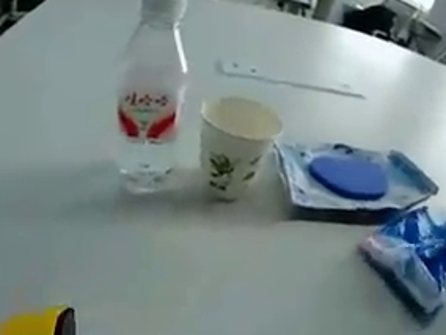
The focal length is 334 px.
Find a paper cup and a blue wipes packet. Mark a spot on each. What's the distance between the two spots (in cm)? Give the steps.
Paper cup: at (238, 147), depth ≈ 27.1 cm
Blue wipes packet: at (418, 254), depth ≈ 28.7 cm
Difference in the image plane ≈ 19.9 cm
Depth difference = 28.7 - 27.1 = 1.6 cm
Straight-line distance = sqrt(difference in the image plane^2 + depth difference^2) = sqrt(19.9^2 + 1.6^2) = 20.0 cm
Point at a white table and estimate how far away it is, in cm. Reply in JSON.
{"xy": [34, 254], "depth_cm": 21.3}
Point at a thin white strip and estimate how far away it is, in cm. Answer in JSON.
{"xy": [292, 80], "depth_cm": 58.9}
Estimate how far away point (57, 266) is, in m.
0.214
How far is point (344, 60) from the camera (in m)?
0.796
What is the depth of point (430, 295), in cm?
26.1
